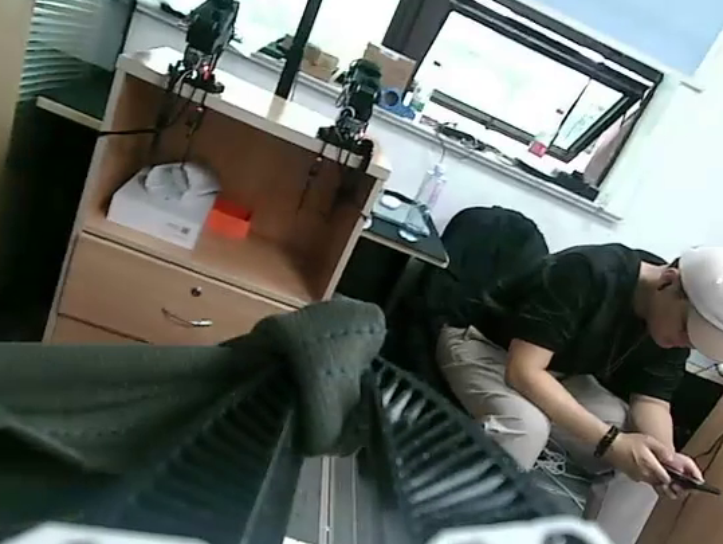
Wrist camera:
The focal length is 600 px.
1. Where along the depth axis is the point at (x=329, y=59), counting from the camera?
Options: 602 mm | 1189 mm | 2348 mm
2348 mm
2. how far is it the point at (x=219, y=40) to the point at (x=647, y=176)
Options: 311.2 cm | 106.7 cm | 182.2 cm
182.2 cm
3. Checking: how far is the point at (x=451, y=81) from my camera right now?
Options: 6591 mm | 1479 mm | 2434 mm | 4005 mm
2434 mm
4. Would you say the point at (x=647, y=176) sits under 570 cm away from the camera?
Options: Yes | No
Yes
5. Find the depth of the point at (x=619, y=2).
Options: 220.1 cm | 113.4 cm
220.1 cm
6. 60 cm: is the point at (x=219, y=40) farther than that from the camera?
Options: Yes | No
Yes
